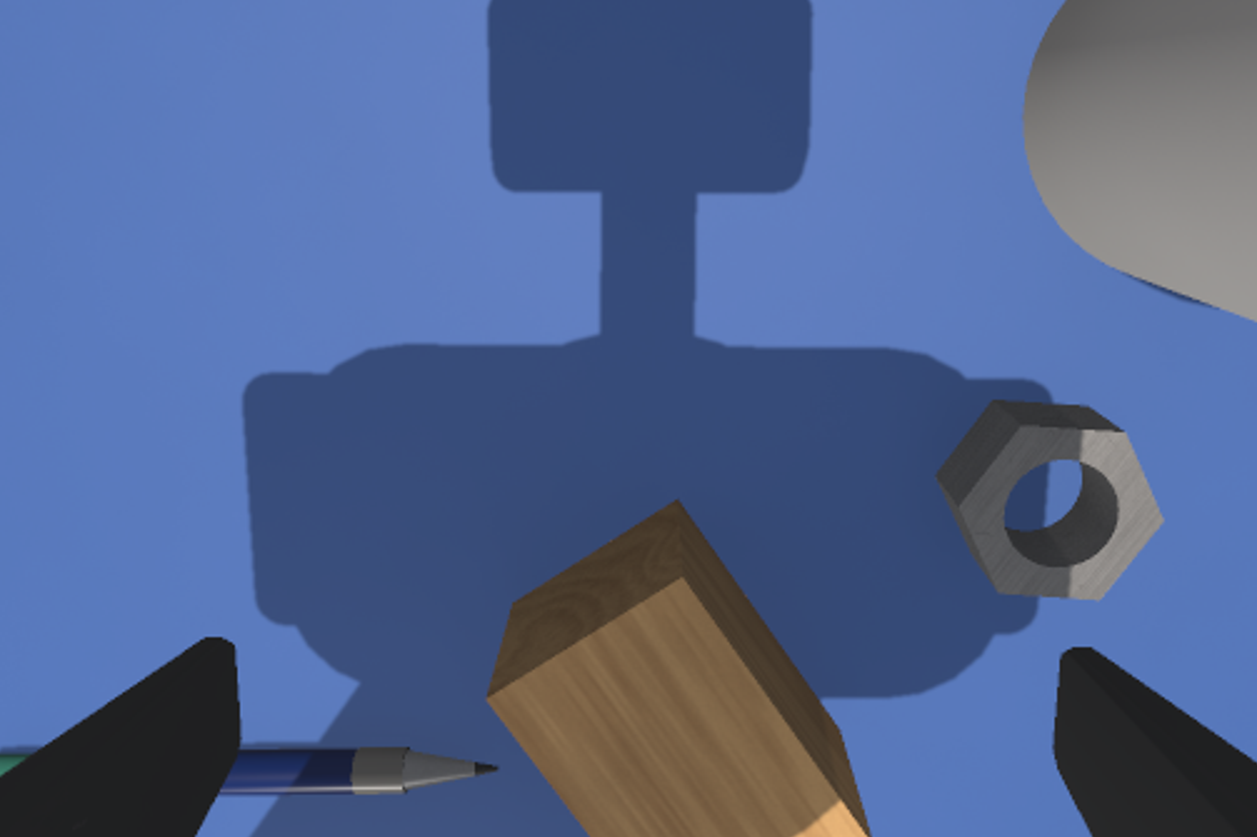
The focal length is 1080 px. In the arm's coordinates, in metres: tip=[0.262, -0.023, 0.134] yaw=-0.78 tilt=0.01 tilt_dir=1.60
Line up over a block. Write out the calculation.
Block: at (678, 723)
Going straight down, the gripper lands at: (648, 423)
Gap right in the image ≈ 0.005 m
Gap up in the image ≈ -0.041 m
Image right, in the arm's axes = (cos(yaw), sin(yaw)) = (cos(-0.78), sin(-0.78)) = (0.711, -0.703)
Image up, in the arm's axes = (-sin(yaw), cos(yaw)) = (0.703, 0.711)
Move = gap right × image right + gap up × image up = 0.005 × (0.711, -0.703) + (-0.041) × (0.703, 0.711) = (-0.025, -0.033) m
Goal = tip + move = (0.262, -0.023) + (-0.025, -0.033) = (0.237, -0.056) m
Length of the move = √((-0.025)² + (-0.033)²) = 0.041 m
Lined up already (within 0.02 m)? 0.041 ≥ 0.02, so no
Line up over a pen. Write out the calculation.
Pen: at (316, 770)
Going straight down, the gripper lands at: (648, 423)
Gap right in the image ≈ -0.065 m
Gap up in the image ≈ -0.070 m
Image right, in the arm's axes = (cos(yaw), sin(yaw)) = (cos(-0.78), sin(-0.78)) = (0.711, -0.703)
Image up, in the arm's axes = (-sin(yaw), cos(yaw)) = (0.703, 0.711)
Move = gap right × image right + gap up × image up = -0.065 × (0.711, -0.703) + (-0.070) × (0.703, 0.711) = (-0.095, -0.004) m
Goal = tip + move = (0.262, -0.023) + (-0.095, -0.004) = (0.167, -0.027) m
Length of the move = √((-0.095)² + (-0.004)²) = 0.095 m
Lined up already (within 0.02 m)? 0.095 ≥ 0.02, so no
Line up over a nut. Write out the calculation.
Nut: at (1075, 538)
Going straight down, the gripper lands at: (648, 423)
Gap right in the image ≈ 0.081 m
Gap up in the image ≈ -0.018 m
Image right, in the arm's axes = (cos(yaw), sin(yaw)) = (cos(-0.78), sin(-0.78)) = (0.711, -0.703)
Image up, in the arm's axes = (-sin(yaw), cos(yaw)) = (0.703, 0.711)
Move = gap right × image right + gap up × image up = 0.081 × (0.711, -0.703) + (-0.018) × (0.703, 0.711) = (0.045, -0.070) m
Goal = tip + move = (0.262, -0.023) + (0.045, -0.070) = (0.307, -0.093) m
Length of the move = √(0.045² + (-0.070)²) = 0.083 m
Lined up already (within 0.02 m)? 0.083 ≥ 0.02, so no
